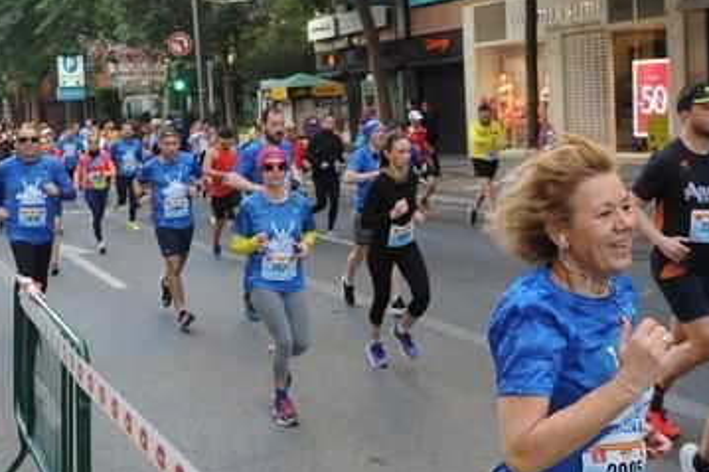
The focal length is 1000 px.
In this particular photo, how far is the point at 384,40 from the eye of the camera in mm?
33829

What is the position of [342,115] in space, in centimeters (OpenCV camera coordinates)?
(-44, -453, 3726)

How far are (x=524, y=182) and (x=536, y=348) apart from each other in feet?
1.39

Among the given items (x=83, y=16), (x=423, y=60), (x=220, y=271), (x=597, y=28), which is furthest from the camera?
(x=83, y=16)

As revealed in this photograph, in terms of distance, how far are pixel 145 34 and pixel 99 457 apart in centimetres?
3213

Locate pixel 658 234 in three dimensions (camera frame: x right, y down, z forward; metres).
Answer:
(1.47, -0.01, 4.75)

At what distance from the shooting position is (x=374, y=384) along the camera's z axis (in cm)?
700

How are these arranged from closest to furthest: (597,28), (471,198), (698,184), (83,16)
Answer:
(698,184) < (471,198) < (597,28) < (83,16)

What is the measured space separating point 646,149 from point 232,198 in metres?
12.1

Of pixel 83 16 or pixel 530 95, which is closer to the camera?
pixel 530 95

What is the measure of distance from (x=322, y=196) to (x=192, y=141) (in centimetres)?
278

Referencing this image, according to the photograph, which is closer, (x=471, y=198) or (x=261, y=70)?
(x=471, y=198)

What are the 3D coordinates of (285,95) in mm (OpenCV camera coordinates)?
(-2220, -4523, 32019)

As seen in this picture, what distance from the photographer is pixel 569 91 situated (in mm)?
25193

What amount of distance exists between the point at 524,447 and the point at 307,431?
4.04m

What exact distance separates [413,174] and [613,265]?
5.61m

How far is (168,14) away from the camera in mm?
35794

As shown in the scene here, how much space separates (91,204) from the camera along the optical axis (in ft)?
48.4

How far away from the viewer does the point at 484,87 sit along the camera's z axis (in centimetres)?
2843

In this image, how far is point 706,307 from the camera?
507 cm

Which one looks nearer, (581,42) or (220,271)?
(220,271)

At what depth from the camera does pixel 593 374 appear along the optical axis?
2222mm

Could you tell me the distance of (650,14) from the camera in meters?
22.2
